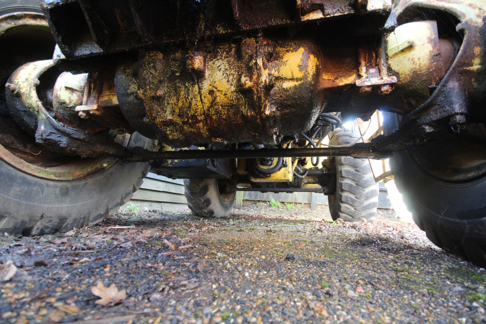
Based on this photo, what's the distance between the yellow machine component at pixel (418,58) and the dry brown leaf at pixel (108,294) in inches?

Between the yellow machine component at pixel (418,58) and the dry brown leaf at pixel (108,294), the distance is 44.4 in.

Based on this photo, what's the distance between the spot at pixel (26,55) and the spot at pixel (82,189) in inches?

Between the spot at pixel (26,55) and the spot at pixel (82,189), the distance is 25.5 in.

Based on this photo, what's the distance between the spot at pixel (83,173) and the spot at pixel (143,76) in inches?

Between the spot at pixel (83,173) and the spot at pixel (143,76), the distance is 25.0 in.

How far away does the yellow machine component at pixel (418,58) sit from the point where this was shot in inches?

In this image, the depth of the yellow machine component at pixel (418,58) is roughly 36.8 in.

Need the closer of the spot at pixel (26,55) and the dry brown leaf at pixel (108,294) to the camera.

When the spot at pixel (26,55) and the dry brown leaf at pixel (108,294) are compared by distance to the camera, the closer is the dry brown leaf at pixel (108,294).

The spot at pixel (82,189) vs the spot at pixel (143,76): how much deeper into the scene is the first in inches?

The spot at pixel (82,189) sits deeper in the scene than the spot at pixel (143,76), by 16.0 in.

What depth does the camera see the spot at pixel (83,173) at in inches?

The distance from the camera to the spot at pixel (83,173) is 51.3 in.

